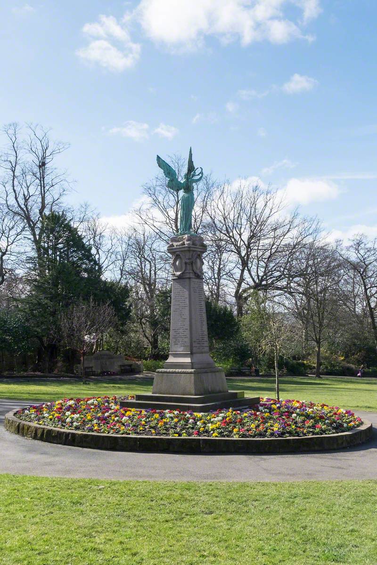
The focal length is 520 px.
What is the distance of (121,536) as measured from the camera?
5.21 meters

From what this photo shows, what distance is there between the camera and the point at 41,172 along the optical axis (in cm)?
4103

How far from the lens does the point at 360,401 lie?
20625 mm

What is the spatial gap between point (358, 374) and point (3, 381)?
1188 inches

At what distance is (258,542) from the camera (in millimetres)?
5117

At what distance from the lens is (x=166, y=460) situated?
29.1 ft

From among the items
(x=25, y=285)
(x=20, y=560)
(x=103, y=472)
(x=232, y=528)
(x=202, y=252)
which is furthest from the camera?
(x=25, y=285)

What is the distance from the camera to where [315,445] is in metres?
9.88

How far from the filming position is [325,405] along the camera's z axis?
46.1ft

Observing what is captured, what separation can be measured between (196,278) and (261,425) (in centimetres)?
491

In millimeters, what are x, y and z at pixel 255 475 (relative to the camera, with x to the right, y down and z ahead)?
(1006, 2910, 7910)

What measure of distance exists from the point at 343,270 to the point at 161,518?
45.7m

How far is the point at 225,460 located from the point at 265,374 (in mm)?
32060

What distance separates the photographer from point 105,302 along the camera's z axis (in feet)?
120

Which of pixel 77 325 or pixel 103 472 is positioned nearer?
pixel 103 472

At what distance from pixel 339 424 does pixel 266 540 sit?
6.55 m

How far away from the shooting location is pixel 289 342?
33969 mm

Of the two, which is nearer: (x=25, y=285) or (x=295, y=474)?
(x=295, y=474)

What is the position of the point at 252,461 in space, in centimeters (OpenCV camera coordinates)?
(108, 303, 888)

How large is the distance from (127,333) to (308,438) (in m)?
32.0

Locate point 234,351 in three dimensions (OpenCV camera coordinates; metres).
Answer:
(3.57, 5.40, 40.78)

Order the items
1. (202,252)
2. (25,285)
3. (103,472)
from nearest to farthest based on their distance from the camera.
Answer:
(103,472) → (202,252) → (25,285)

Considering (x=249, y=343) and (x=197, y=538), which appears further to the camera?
(x=249, y=343)
